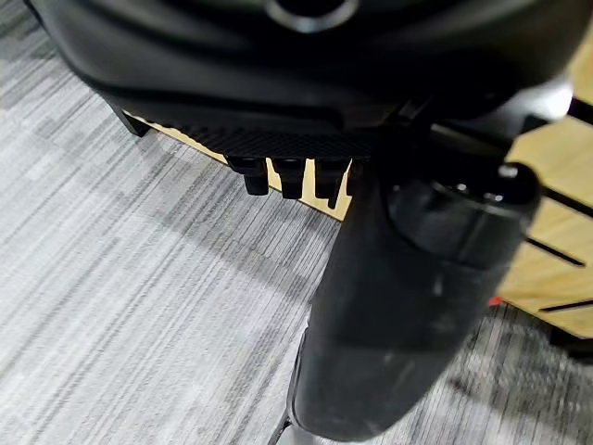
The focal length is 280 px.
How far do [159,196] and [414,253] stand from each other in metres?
0.776

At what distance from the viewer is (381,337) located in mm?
64

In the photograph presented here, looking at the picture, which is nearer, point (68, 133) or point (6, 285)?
point (6, 285)

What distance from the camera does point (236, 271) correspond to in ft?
2.079

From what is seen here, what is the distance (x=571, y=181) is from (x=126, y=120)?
946 millimetres

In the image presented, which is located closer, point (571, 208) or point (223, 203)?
point (571, 208)

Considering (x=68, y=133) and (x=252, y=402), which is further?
(x=68, y=133)

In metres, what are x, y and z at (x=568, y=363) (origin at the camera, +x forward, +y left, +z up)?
(0.569, -0.525, -0.262)

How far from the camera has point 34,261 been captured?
646mm

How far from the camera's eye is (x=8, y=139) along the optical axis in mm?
778

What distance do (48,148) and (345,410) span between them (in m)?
1.041

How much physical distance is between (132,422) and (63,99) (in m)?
0.911

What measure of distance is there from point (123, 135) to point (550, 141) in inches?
36.46

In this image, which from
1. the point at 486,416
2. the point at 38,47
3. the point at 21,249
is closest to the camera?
the point at 486,416

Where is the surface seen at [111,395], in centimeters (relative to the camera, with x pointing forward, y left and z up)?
(54.0, 38.5, -30.8)

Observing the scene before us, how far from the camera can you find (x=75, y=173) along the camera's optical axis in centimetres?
73.5

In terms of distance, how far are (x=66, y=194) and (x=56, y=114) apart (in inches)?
11.54

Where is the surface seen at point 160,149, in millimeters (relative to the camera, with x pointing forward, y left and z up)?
(761, 408, 232)

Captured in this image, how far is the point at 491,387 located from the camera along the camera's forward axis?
1.817 feet

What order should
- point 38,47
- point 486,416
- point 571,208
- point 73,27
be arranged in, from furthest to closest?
point 38,47, point 486,416, point 571,208, point 73,27

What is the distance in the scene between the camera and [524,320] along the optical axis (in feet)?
1.962

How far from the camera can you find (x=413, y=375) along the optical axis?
0.227ft

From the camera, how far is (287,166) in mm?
132
